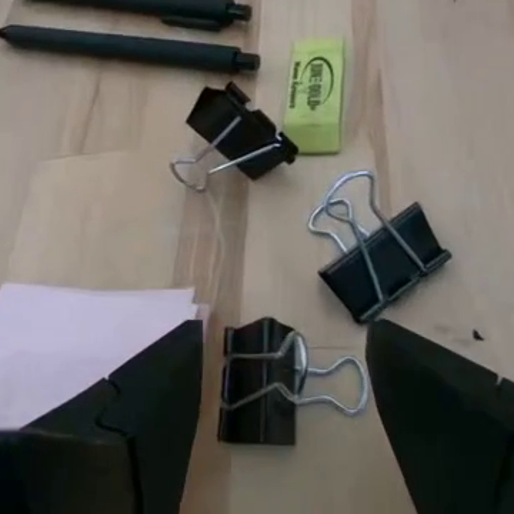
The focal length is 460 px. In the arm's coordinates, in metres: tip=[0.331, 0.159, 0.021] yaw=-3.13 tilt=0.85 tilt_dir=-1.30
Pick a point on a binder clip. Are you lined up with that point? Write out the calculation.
Binder clip: pixel (271, 384)
Spot straight below the gripper: (304, 365)
Gap right in the image ≈ -0.008 m
Gap up in the image ≈ -0.006 m
Image right, in the arm's axes = (cos(yaw), sin(yaw)) = (cos(-3.13), sin(-3.13)) = (-1.000, -0.012)
Image up, in the arm's axes = (-sin(yaw), cos(yaw)) = (0.012, -1.000)
Move = gap right × image right + gap up × image up = -0.008 × (-1.000, -0.012) + (-0.006) × (0.012, -1.000) = (0.008, 0.006) m
Goal = tip + move = (0.331, 0.159) + (0.008, 0.006) = (0.339, 0.165) m
Length of the move = √(0.008² + 0.006²) = 0.010 m
Lined up (within 0.02 m)? 0.010 < 0.02, so yes
